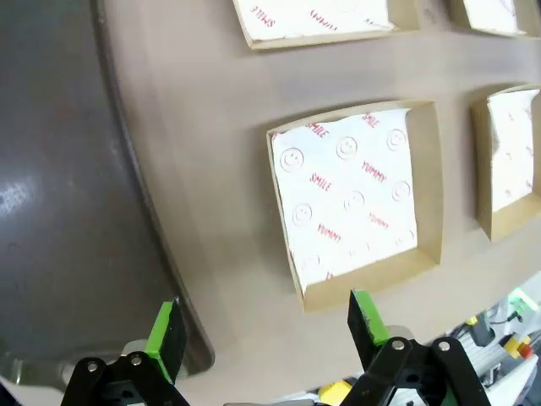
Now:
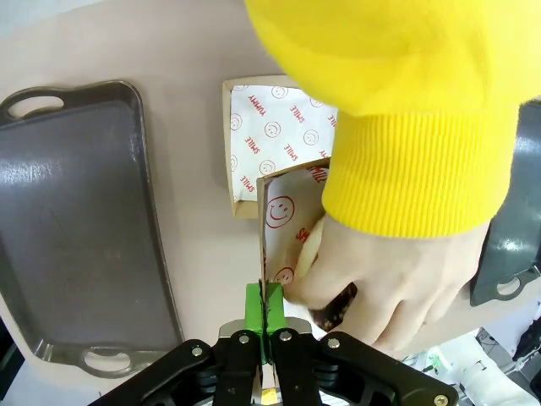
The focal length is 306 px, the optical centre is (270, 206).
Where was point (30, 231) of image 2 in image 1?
out of view
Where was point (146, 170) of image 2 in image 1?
[100, 24]
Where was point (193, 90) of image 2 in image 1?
out of view
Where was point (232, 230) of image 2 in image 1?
[248, 96]
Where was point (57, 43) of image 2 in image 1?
out of view
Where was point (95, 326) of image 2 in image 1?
[62, 320]
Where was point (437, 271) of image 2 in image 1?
out of view
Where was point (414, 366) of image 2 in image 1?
[496, 316]
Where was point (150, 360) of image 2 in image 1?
hidden
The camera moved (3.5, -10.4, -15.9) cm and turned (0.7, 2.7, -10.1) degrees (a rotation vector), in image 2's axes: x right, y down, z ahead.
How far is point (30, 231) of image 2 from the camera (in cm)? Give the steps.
In image 1: out of view, so can't triangulate
Depth ≈ 31.7 cm
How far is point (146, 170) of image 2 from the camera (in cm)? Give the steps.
In image 1: (100, 24)
Lens distortion: too large to triangulate
Depth ≈ 31.8 cm
